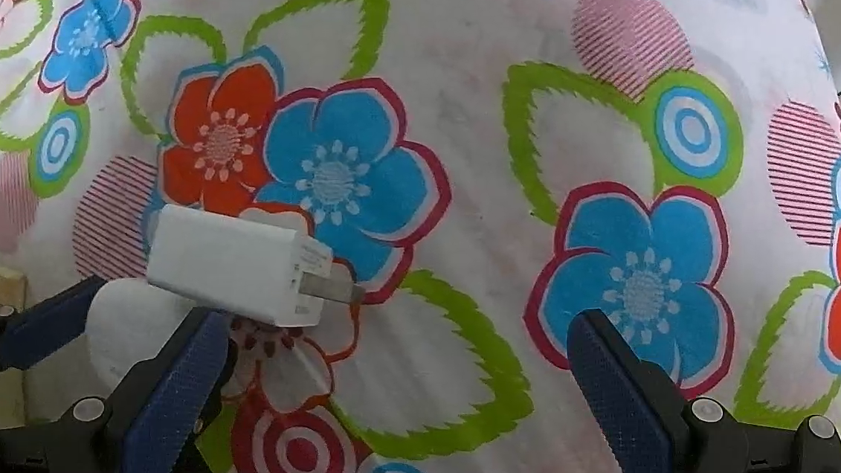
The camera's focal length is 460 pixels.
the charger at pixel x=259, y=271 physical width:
25 mm
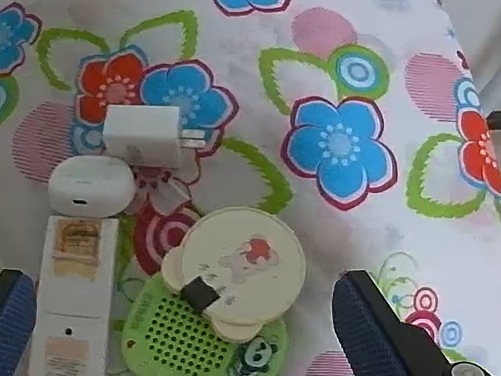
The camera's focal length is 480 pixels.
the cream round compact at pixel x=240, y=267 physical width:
74 mm
